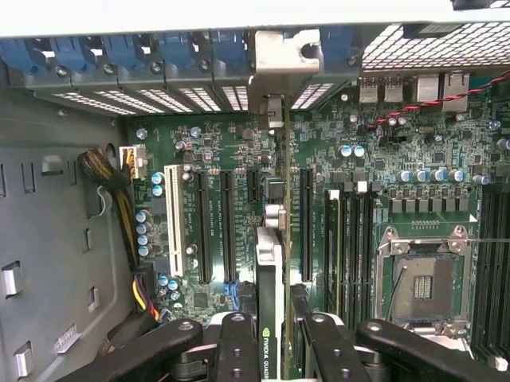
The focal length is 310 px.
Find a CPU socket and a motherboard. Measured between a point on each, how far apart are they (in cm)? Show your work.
CPU socket: pixel (421, 278), depth ≈ 25.4 cm
Motherboard: pixel (374, 176), depth ≈ 24.5 cm
Difference in the image plane ≈ 9.4 cm
Depth difference = 25.4 − 24.5 = 0.9 cm
Straight-line distance = √(difference in the image plane² + depth difference²) = √(9.4² + 0.9²) = 9.4 cm
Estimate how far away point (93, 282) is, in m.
0.201
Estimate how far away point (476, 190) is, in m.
0.246
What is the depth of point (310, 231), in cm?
24.7
